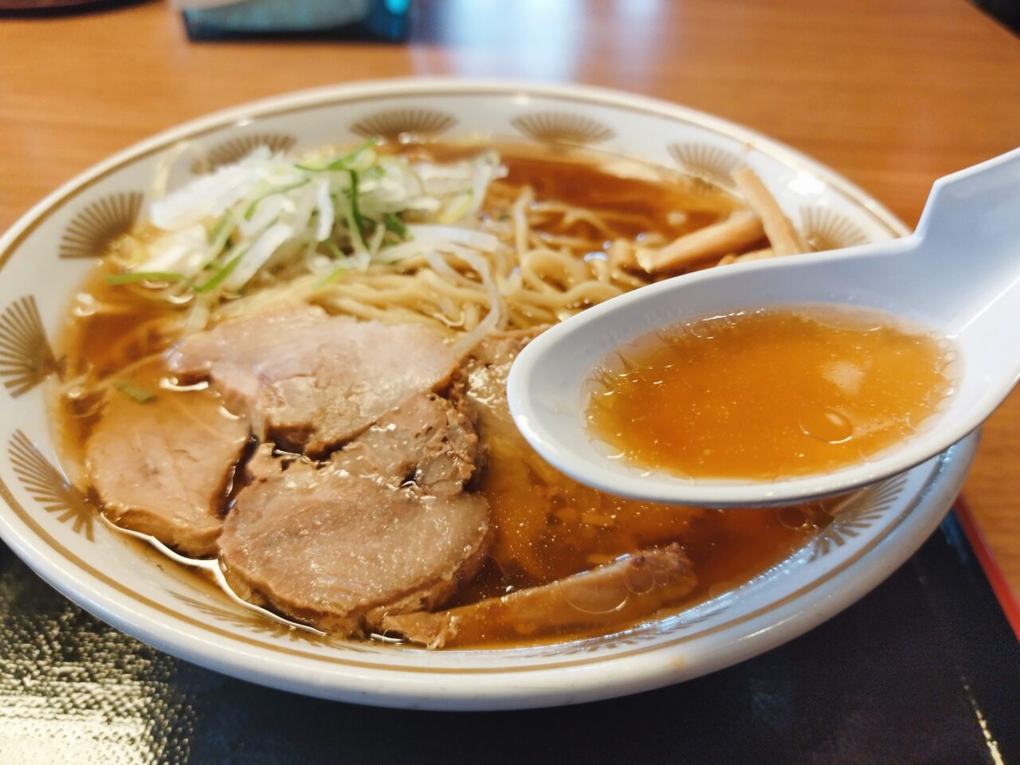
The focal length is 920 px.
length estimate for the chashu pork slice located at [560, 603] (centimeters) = 5.2
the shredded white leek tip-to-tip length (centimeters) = 9.6
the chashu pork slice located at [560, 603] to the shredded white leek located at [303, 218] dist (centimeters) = 11.8
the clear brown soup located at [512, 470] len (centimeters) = 14.5
